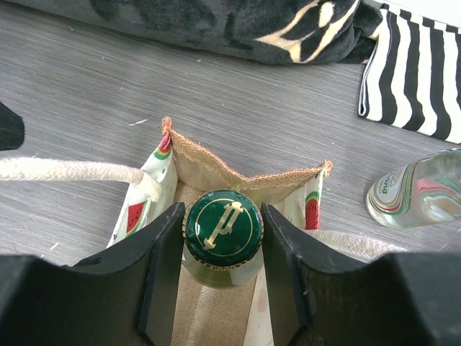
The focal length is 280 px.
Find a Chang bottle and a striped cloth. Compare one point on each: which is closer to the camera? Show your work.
Chang bottle: pixel (420, 194), depth ≈ 25.6 cm
Striped cloth: pixel (410, 90), depth ≈ 39.3 cm
Depths: 25.6 < 39.3
Closer to the camera: Chang bottle
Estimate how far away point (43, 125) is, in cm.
35.2
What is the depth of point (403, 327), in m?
0.035
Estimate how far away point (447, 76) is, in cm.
40.3
